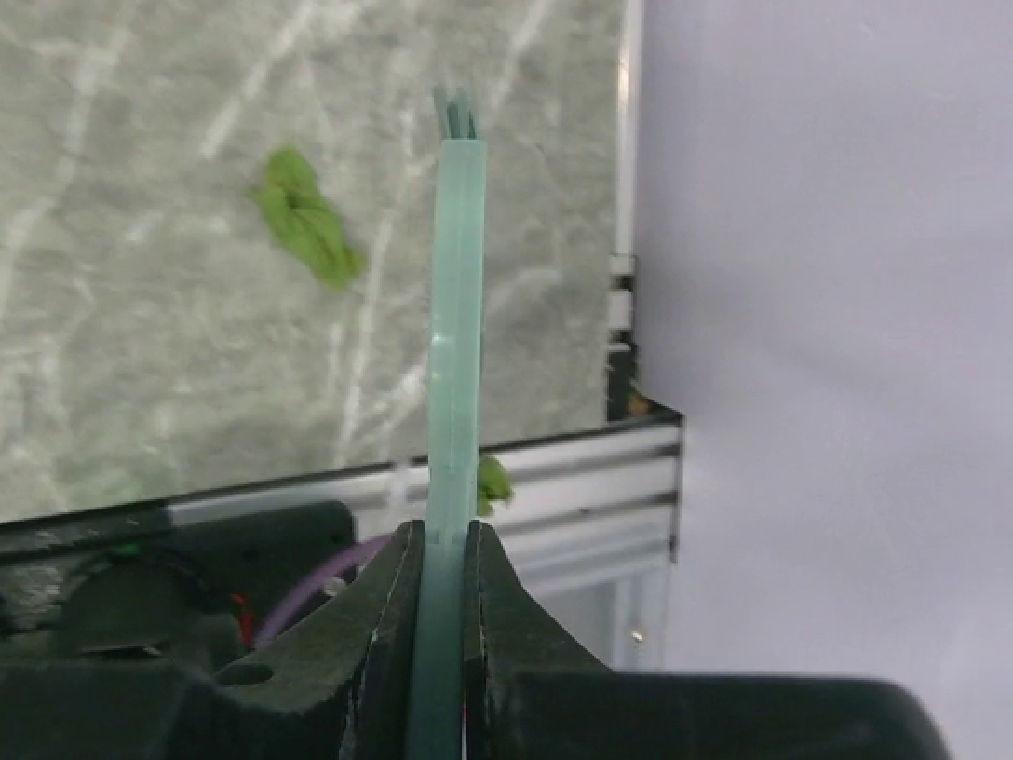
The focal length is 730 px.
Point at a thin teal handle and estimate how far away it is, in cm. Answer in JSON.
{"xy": [459, 278], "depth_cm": 13.3}
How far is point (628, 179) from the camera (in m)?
0.370
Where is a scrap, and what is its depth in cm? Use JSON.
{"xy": [308, 217], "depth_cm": 30.2}
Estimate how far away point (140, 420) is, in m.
0.305
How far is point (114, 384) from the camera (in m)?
0.297
